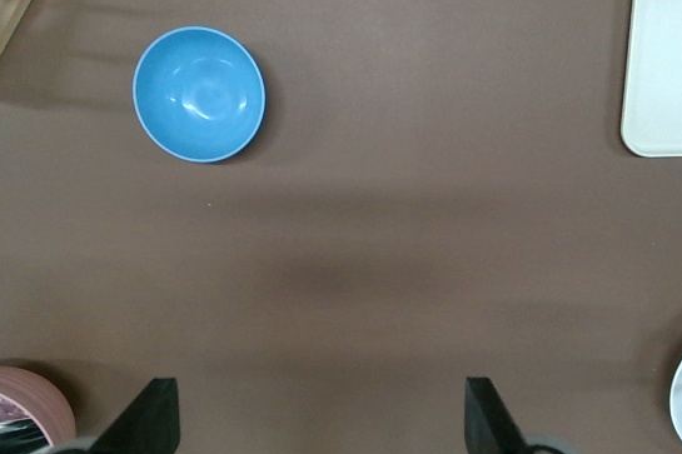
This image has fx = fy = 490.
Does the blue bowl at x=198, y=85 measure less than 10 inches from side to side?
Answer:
Yes.
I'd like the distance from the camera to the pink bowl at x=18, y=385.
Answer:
21.9 inches.
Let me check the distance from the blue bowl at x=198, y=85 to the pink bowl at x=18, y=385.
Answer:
16.0 inches.
